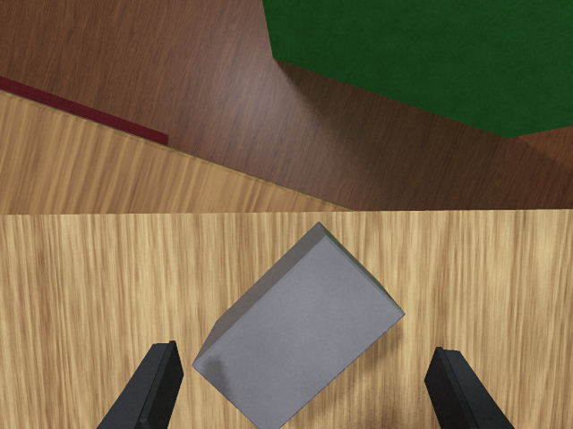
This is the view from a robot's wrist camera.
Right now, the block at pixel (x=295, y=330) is 2 cm from the gripper tips.
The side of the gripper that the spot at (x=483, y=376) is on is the right.
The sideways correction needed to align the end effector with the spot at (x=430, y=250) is 7 cm right.
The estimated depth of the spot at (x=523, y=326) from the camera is 18 cm.
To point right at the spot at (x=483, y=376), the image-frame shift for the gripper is down.
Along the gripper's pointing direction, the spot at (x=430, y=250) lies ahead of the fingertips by 7 cm.
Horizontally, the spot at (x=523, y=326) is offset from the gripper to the right.
